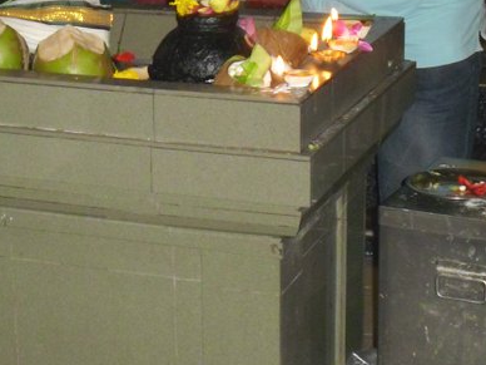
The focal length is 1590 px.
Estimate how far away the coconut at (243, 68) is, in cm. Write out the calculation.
Edge pixels: (215, 79), (269, 79)
Actual span ≈ 8.8 cm
Span in pixels = 269 - 215 = 54 px
Depth = focal length × actual span / span in pixels = 1590 × 8.8 / 54 = 259.1 cm
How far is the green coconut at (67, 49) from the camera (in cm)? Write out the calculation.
Edge pixels: (34, 54), (112, 62)
Actual span ≈ 13.5 cm
Span in pixels = √((112 - 34)² + (62 - 54)²) = 78 px
Depth = focal length × actual span / span in pixels = 1590 × 13.5 / 78 = 275.2 cm
